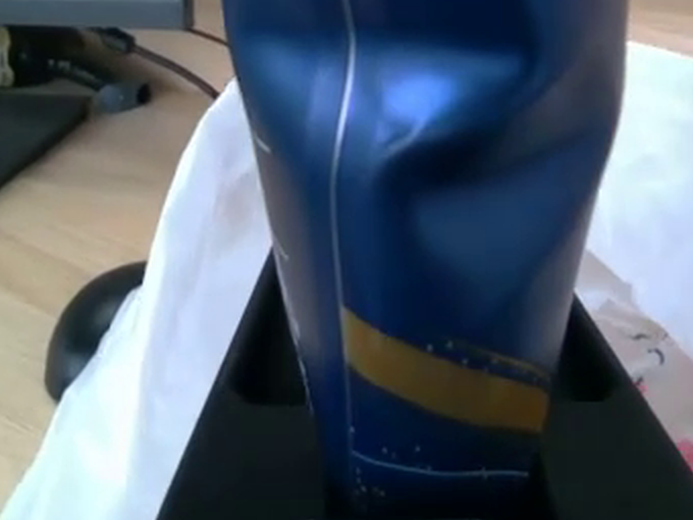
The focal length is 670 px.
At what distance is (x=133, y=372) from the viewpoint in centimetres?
18.3

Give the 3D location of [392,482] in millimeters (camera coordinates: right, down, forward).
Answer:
(4, 22, 66)

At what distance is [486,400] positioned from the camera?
6.2 centimetres

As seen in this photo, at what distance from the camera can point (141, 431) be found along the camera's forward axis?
177 mm

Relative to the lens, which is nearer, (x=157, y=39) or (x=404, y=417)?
(x=404, y=417)

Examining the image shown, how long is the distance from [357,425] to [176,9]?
376 mm

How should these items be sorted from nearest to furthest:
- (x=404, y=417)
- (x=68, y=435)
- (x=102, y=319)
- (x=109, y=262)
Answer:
1. (x=404, y=417)
2. (x=68, y=435)
3. (x=102, y=319)
4. (x=109, y=262)

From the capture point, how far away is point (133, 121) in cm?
52.6

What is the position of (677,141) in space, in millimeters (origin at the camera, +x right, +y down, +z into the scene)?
(118, -42, 234)

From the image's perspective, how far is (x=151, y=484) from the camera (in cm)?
17.6

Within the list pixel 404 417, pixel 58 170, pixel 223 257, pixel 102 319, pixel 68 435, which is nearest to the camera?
pixel 404 417

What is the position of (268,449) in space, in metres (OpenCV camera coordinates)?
(-0.009, 0.021, 0.075)

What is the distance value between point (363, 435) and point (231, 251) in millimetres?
185

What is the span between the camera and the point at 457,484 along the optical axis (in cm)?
6.7

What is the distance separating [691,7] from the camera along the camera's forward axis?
371mm

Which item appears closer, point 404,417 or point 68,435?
point 404,417

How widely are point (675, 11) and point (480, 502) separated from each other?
1.285 feet

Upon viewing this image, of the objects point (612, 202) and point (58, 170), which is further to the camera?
point (58, 170)

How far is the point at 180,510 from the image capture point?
6.8cm

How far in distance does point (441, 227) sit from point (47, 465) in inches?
6.44

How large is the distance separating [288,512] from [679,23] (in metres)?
0.405

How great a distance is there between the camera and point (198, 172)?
218 mm

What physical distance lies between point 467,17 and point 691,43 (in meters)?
0.405
